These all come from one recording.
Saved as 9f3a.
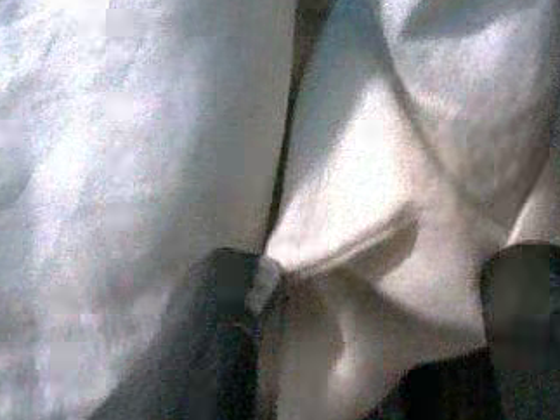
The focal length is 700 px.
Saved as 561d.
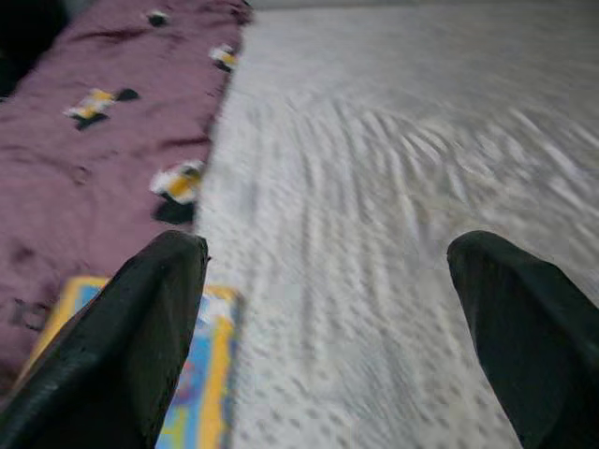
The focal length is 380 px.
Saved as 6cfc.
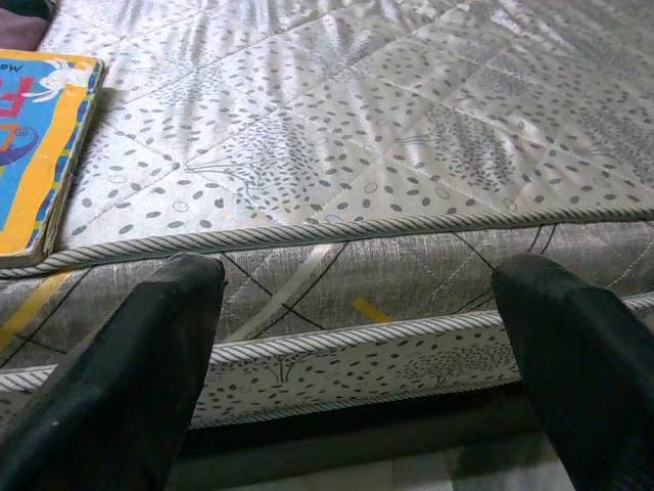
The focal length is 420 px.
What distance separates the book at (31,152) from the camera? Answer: 260 millimeters
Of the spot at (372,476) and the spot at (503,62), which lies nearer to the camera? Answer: the spot at (503,62)
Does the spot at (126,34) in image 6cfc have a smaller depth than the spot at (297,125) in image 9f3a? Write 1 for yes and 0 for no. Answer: 0
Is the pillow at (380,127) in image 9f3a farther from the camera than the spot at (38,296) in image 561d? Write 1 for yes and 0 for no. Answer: 0
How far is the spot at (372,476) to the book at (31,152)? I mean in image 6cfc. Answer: 508 millimeters
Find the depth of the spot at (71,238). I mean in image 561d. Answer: 448 millimeters
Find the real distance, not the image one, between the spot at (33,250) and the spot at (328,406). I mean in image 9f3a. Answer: 57 millimeters
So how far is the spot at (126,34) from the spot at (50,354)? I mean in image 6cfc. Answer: 317 millimeters
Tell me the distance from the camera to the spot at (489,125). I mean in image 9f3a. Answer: 98 millimeters
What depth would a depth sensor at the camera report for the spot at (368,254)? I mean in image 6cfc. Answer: 251 millimeters
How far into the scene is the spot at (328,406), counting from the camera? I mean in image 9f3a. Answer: 125 millimeters
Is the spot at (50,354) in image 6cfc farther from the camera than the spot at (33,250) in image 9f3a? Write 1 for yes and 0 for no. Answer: 1
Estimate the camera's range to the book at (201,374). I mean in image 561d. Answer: 330 millimeters
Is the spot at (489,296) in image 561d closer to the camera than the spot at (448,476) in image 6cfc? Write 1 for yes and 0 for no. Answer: 1
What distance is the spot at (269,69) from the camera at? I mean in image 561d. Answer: 851 millimeters
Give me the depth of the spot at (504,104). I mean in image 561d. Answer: 701 millimeters
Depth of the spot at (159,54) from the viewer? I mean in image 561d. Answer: 873 millimeters
